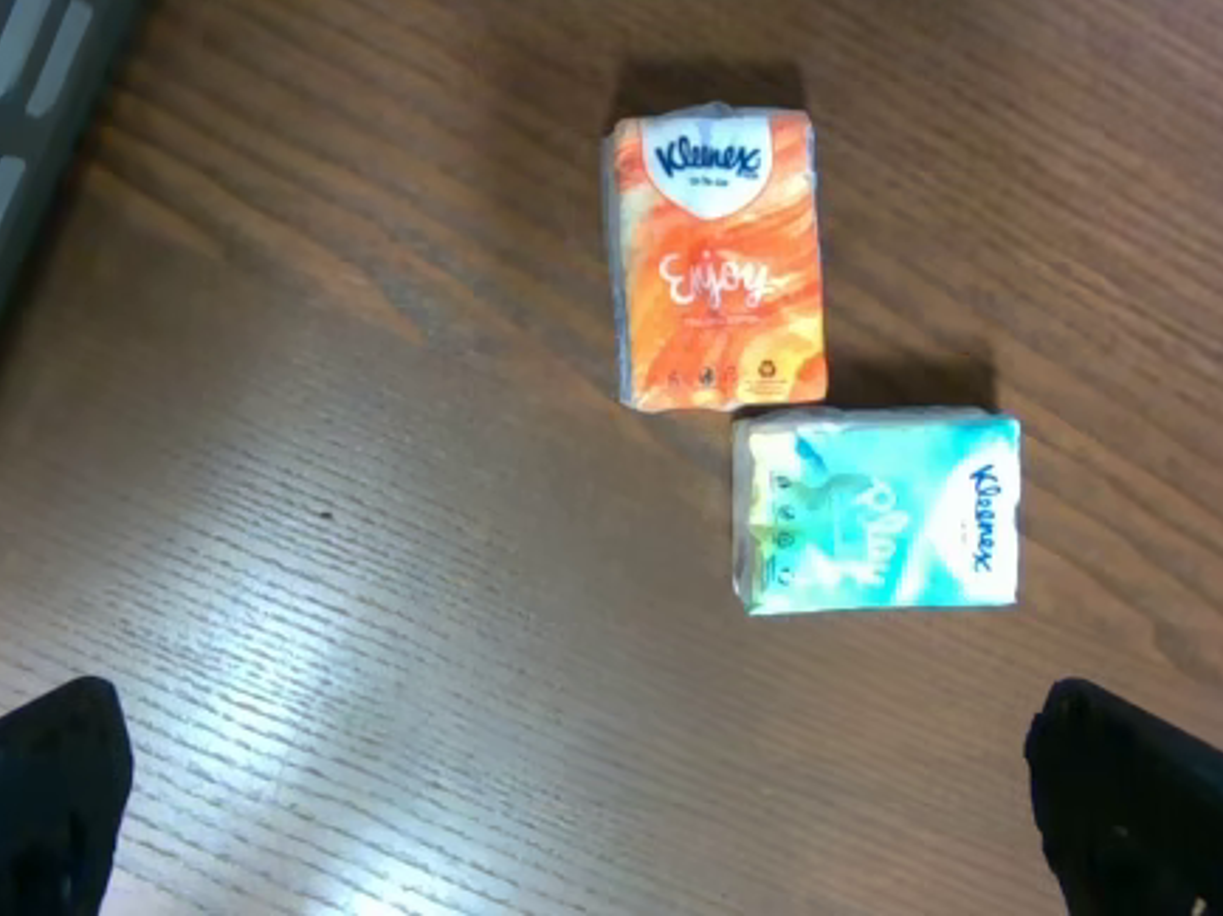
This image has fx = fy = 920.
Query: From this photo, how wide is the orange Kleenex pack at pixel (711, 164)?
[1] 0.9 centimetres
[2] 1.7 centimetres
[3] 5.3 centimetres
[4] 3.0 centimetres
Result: 3
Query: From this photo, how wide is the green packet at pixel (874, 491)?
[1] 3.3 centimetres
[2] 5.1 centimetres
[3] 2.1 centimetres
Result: 2
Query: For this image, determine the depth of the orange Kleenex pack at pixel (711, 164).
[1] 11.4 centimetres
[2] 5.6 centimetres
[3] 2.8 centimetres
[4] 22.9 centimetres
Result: 4
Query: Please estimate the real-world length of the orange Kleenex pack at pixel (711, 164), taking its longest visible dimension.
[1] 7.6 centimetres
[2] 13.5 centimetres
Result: 1
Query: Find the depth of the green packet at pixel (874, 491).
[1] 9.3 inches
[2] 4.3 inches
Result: 1
